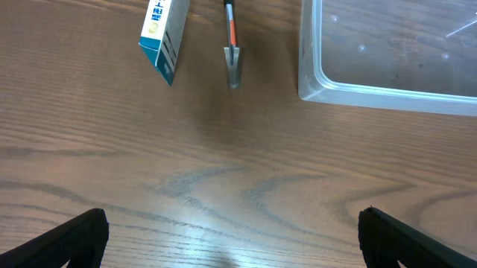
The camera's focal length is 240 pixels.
Along the line the hand is pointing, how far ahead of the fingertips does the blue-and-white box at (166, 14) lie?
1) 66.3 cm
2) 36.1 cm
3) 19.6 cm
4) 10.7 cm
Answer: 3
What is the vertical displacement of the container at (388, 49) from the gripper axis in the gripper's own frame?
1) 3.2 cm down
2) 3.2 cm up
Answer: 2
pointing at the blue-and-white box at (166, 14): required horizontal and vertical move
1) 7.3 cm left / 7.4 cm up
2) 7.3 cm right / 7.4 cm down
3) 7.3 cm right / 7.4 cm up
4) 7.3 cm left / 7.4 cm down
Answer: 1
What's the along-axis gap between the gripper tips and the container at (388, 49)?
1) 18.8 cm
2) 27.7 cm
Answer: 2
